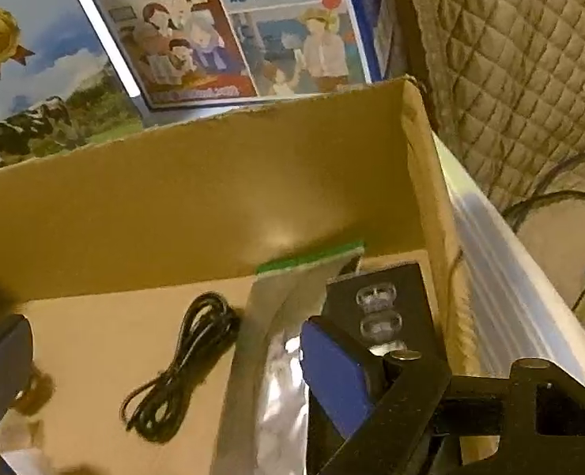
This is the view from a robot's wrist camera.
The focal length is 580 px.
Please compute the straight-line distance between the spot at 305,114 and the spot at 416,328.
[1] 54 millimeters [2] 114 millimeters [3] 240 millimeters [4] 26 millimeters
2

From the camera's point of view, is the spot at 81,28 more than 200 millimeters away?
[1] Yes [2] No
1

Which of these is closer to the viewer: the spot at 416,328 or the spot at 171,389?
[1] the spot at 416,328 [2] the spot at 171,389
1

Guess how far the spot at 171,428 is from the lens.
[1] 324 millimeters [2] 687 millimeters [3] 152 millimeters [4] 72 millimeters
1

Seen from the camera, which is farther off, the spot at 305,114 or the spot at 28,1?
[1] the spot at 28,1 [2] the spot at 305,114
1

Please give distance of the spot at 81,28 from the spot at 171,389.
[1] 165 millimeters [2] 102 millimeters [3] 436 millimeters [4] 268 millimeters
4

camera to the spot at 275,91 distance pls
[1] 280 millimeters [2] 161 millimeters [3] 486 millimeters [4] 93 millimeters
3

